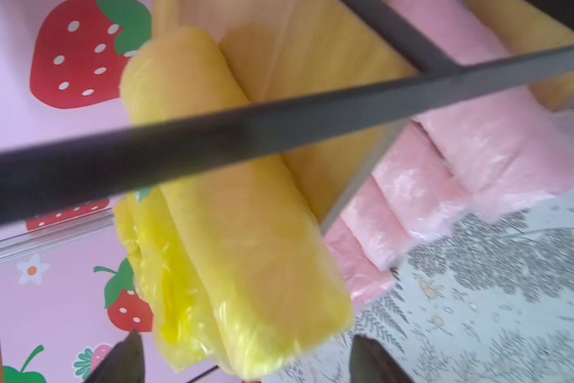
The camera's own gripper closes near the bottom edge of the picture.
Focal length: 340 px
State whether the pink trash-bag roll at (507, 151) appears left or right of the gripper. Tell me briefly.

The pink trash-bag roll at (507, 151)? right.

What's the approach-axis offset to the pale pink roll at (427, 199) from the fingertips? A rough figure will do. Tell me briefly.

13 centimeters forward.

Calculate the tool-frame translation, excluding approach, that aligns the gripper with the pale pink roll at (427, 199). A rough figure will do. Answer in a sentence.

Go 12 centimeters right and 3 centimeters down.

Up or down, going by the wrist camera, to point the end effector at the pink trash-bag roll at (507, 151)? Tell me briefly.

Direction: up.

